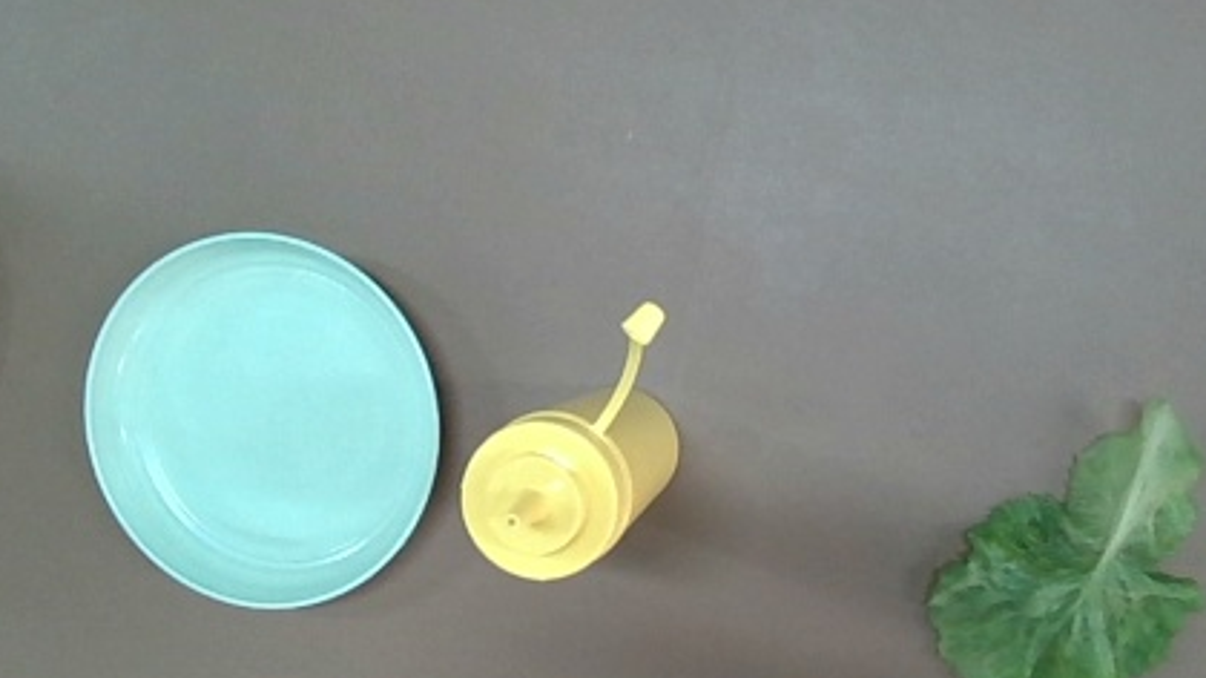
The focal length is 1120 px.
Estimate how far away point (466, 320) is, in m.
0.58
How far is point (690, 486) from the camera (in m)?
0.58
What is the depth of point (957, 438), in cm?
55.5
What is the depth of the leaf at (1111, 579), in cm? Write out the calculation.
True size ≈ 10.2 cm
Edges: (1011, 501), (1176, 630)
Size in the image = √((1176 - 1011)² + (630 - 501)²) = 209 px
Depth = focal length · true size / size in the image = 1120 · 10.2 / 209 = 54.7 cm
